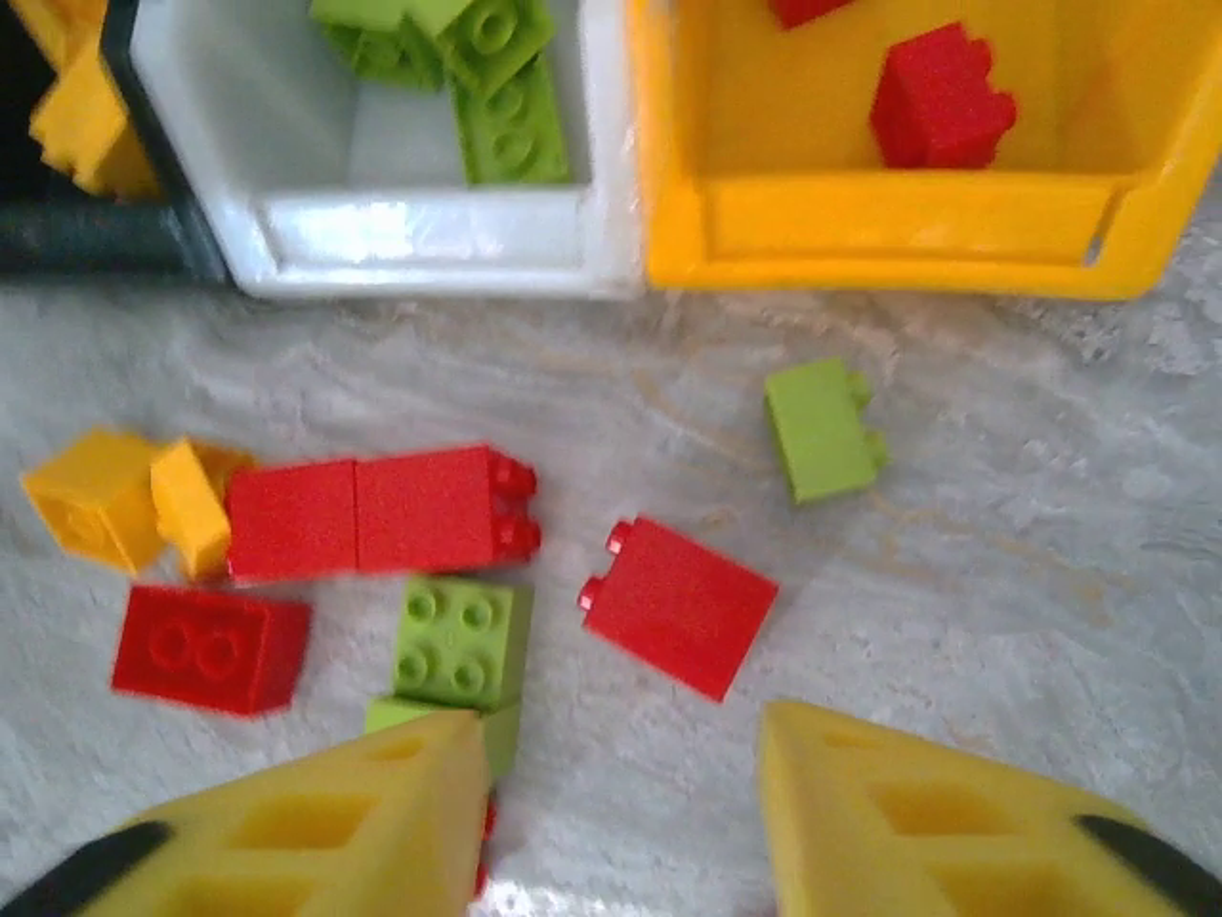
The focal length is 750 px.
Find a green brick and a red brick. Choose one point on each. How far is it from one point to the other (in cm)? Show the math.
Green brick: pixel (461, 640), depth ≈ 20.1 cm
Red brick: pixel (940, 96), depth ≈ 18.3 cm
Difference in the image plane ≈ 18.5 cm
Depth difference = 20.1 − 18.3 = 1.8 cm
Distance = √(difference in the image plane² + depth difference²) = √(18.5² + 1.8²) = 18.6 cm
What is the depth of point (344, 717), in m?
0.224
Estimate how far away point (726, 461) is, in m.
0.215
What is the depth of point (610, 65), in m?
0.160
